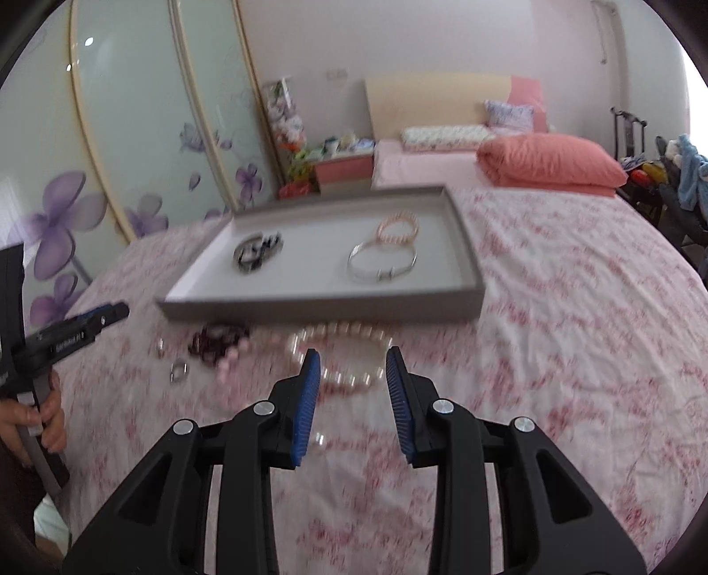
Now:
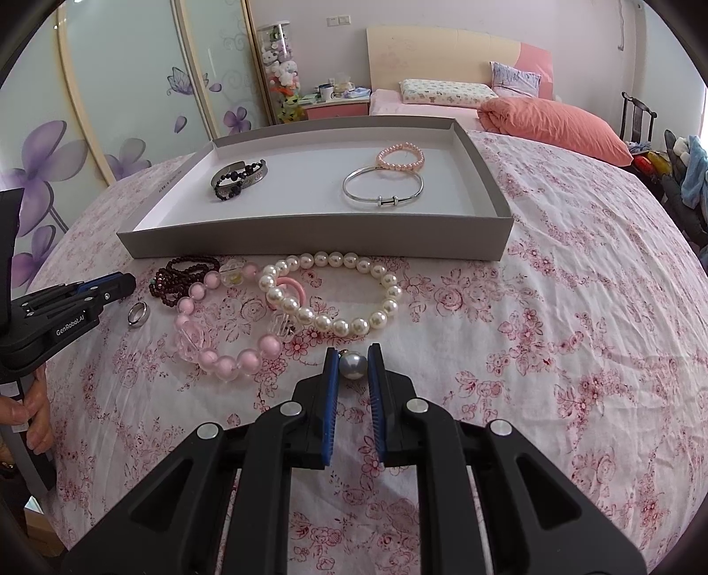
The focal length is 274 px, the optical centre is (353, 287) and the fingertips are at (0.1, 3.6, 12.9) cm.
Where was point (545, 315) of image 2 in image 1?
[517, 361]
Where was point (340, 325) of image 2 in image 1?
[348, 381]
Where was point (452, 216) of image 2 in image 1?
[436, 289]
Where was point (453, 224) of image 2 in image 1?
[437, 295]
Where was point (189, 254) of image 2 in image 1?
[220, 320]
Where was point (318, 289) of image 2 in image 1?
[331, 352]
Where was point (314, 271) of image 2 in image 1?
[328, 338]
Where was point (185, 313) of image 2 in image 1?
[223, 371]
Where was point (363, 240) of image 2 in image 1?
[366, 311]
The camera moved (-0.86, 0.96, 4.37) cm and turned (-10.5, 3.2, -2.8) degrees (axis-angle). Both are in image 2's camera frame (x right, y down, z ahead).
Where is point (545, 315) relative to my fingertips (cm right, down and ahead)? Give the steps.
Match in image 1: (517, 361)
Lens distortion: too large to triangulate
Depth ≈ 12.9 cm
Right of the camera ≈ 11.1 cm
Down from the camera ≈ 1.6 cm
From the fingertips = (right, down, depth) − fingertips = (11.1, 1.6, 12.9) − (0.1, 3.6, 12.9) = (11.0, -2.0, 0.0) cm
Between the fingers? no
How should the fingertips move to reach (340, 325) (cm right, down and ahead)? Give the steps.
Match in image 1: (348, 381)
Lens distortion: small
Corrected for the turn = (348, 381) rotated by (10.5, -3.2, 2.8) degrees = (330, 327)
Parallax in x = 330 − 340 = -10 px
Pixels from centre = 330 − 353 = -23 px
Depth = (focal length × move right − pixels from centre × move ahead) / parallax = (274 × (-0.86) − (-23) × 4.37) / (-10) = (-235.64 − (-100.51)) / (-10) = -135.13 / (-10) = 13.5 cm
Right of the camera = (x − centre x) × depth / focal length = (340 − 353) × 13.5 / 274 = -0.6 cm
Down from the camera = (y − centre y) × depth / focal length = (325 − 287) × 13.5 / 274 = 1.9 cm
From the fingertips = (right, down, depth) − fingertips = (-0.6, 1.9, 13.5) − (0.1, 3.6, 12.9) = (-0.7, -1.7, 0.6) cm
Between the fingers? maybe
